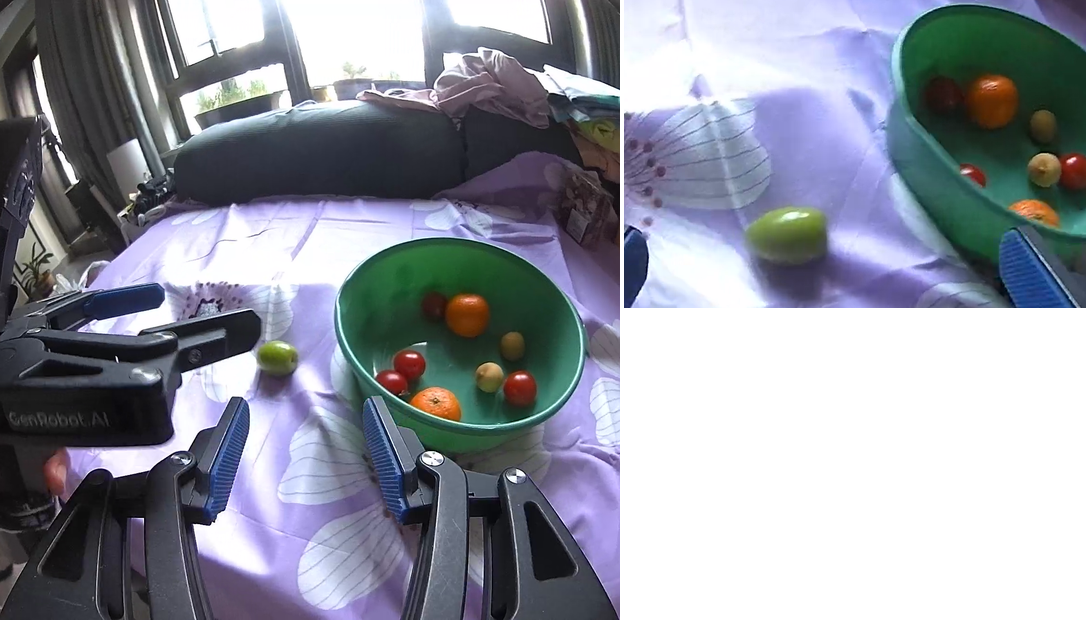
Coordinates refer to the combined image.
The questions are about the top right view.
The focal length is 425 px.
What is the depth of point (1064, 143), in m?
0.316
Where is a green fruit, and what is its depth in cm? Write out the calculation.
Pixel: (787, 235)
Edges: (745, 238), (827, 235)
Apparent size = √((827 − 745)² + (238 − 235)²) = 82 px
Real size ≈ 4.4 cm
Distance = focal length × real size / apparent size = 425 × 4.4 / 82 = 22.8 cm
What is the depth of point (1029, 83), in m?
0.332
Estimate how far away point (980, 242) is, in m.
0.213
